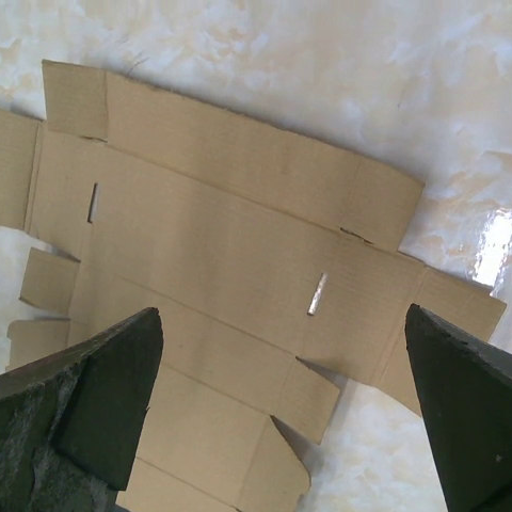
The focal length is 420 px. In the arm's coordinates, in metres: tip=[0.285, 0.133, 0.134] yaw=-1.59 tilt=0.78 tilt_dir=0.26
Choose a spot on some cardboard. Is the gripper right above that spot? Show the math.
Cardboard: pixel (258, 232)
Spot straight below the gripper: (336, 266)
Gap right in the picture ≈ -0.052 m
Gap up in the picture ≈ 0.021 m
Picture right, in the arm's axes = (cos(yaw), sin(yaw)) = (cos(-1.59), sin(-1.59)) = (-0.019, -1.000)
Picture up, in the arm's axes = (-sin(yaw), cos(yaw)) = (1.000, -0.019)
Move = gap right * picture right + gap up * picture up = -0.052 * (-0.019, -1.000) + 0.021 * (1.000, -0.019) = (0.022, 0.052) m
New position = tip + move = (0.285, 0.133) + (0.022, 0.052) = (0.307, 0.185) m
Distance to move = sqrt(0.022^2 + 0.052^2) = 0.056 m
Lined up (within 0.02 m)? 0.056 >= 0.02, so no
